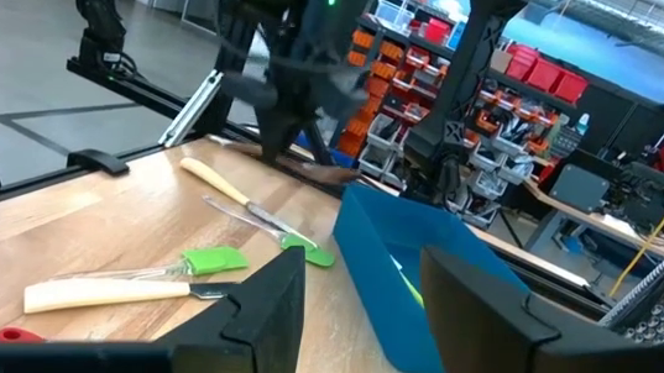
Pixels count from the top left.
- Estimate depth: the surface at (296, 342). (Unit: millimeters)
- 88 millimeters
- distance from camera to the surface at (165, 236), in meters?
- 0.387 meters
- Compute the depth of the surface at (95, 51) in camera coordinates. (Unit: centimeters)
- 67.8 centimeters
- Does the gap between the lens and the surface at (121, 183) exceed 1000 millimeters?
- no
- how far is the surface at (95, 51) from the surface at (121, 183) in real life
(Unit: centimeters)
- 37.0 centimeters
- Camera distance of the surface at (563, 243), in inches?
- 121.1 inches
